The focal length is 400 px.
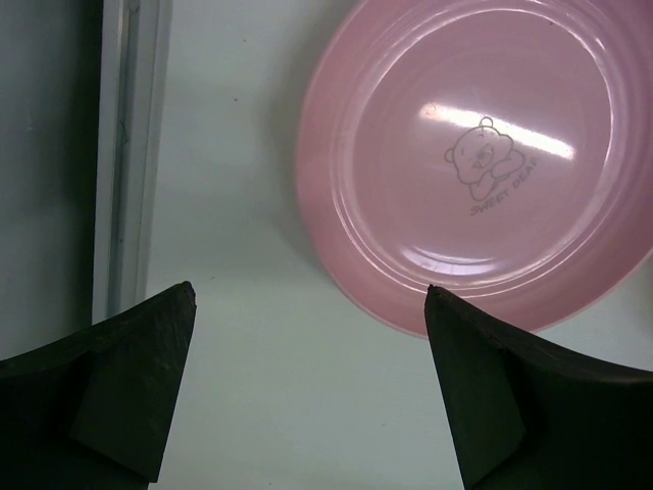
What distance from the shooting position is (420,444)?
0.293 meters

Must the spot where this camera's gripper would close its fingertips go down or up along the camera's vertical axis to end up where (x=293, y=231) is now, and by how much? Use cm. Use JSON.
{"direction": "up", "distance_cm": 2.6}

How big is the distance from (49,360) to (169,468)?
265 mm

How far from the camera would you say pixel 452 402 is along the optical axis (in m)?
0.116

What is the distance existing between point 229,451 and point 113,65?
0.869 feet

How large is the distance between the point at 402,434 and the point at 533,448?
23.8cm

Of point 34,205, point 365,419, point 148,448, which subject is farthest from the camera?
point 365,419

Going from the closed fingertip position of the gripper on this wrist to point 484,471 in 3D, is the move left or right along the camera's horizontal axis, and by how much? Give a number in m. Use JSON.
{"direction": "right", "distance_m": 0.043}

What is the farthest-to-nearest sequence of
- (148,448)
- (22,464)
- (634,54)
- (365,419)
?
(365,419) > (634,54) > (148,448) > (22,464)

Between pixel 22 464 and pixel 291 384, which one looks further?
pixel 291 384

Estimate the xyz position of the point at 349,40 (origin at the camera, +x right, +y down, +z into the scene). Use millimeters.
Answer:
(8, -87, 169)

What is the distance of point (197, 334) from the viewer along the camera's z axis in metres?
0.248

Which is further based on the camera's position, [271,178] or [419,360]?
[419,360]

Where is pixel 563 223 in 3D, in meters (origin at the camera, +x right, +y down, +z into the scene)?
(0.132, -0.013, 0.225)

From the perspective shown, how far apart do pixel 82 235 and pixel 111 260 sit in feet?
0.085

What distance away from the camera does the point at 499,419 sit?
0.086 meters

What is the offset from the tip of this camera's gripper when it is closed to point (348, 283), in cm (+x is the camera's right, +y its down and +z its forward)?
(1.6, 0.2, 6.5)

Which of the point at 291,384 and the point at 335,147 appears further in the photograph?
the point at 291,384

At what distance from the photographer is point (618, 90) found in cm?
19.7

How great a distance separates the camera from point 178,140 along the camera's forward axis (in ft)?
0.667

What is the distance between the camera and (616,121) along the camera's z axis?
0.204 meters

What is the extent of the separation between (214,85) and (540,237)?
0.194 metres

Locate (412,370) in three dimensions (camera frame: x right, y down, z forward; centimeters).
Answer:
(5.5, 8.3, 26.6)

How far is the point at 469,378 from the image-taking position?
103 millimetres

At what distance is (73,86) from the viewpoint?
0.231 metres

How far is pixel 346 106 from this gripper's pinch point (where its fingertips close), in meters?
0.095

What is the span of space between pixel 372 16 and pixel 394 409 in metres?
0.240
